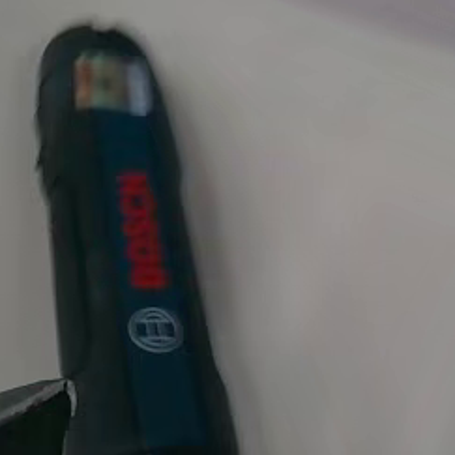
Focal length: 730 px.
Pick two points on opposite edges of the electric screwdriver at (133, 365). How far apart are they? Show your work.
Actual size ≈ 3.1 cm
Edges: (64, 373), (211, 357)
Size in pixels = √((211 − 64)² + (373 − 357)²) = 148 px
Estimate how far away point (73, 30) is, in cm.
20.1
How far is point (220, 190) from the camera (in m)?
0.208
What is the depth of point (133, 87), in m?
0.191
